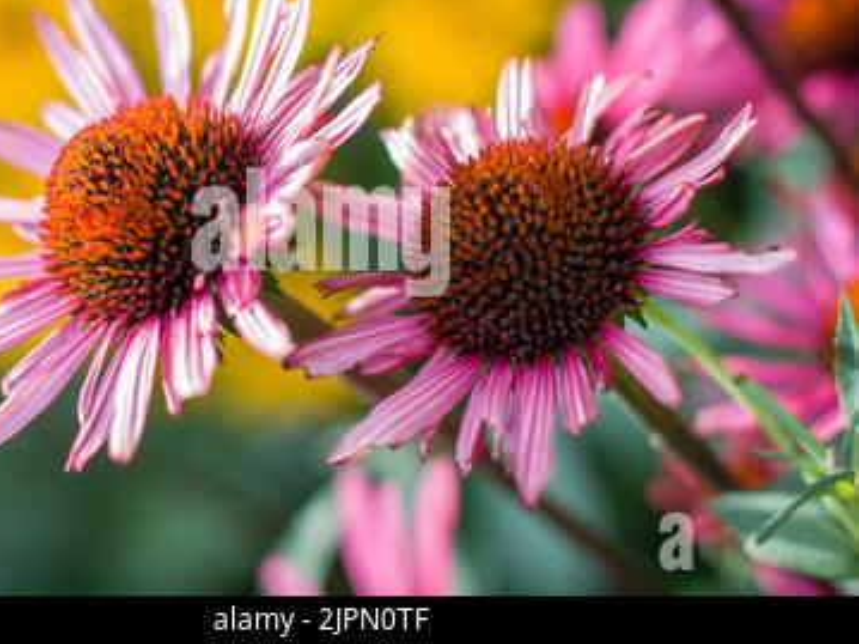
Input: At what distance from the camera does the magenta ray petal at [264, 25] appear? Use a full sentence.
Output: The camera is separated from the magenta ray petal at [264, 25] by 33.9 cm.
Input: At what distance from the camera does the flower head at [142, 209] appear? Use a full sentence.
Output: The camera is separated from the flower head at [142, 209] by 35.2 cm.
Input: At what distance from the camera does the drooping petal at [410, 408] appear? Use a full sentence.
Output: The camera is separated from the drooping petal at [410, 408] by 31.2 cm.
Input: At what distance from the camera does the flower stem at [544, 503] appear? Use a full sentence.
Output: The camera is separated from the flower stem at [544, 503] by 37.0 cm.
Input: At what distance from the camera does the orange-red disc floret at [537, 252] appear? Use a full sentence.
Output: The camera is separated from the orange-red disc floret at [537, 252] by 33.4 cm.
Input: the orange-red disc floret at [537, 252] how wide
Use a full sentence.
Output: For the orange-red disc floret at [537, 252], the width is 3.4 cm.
